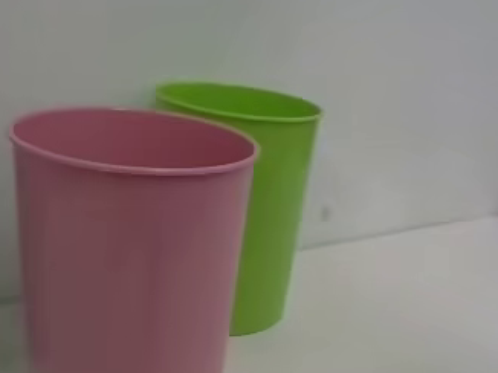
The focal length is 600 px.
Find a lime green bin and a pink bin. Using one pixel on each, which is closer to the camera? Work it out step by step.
Lime green bin: at (268, 202), depth ≈ 55.5 cm
Pink bin: at (130, 278), depth ≈ 36.8 cm
Depths: 36.8 < 55.5
Answer: pink bin
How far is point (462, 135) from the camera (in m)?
0.92
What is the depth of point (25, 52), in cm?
52.5
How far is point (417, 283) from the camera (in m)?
0.78
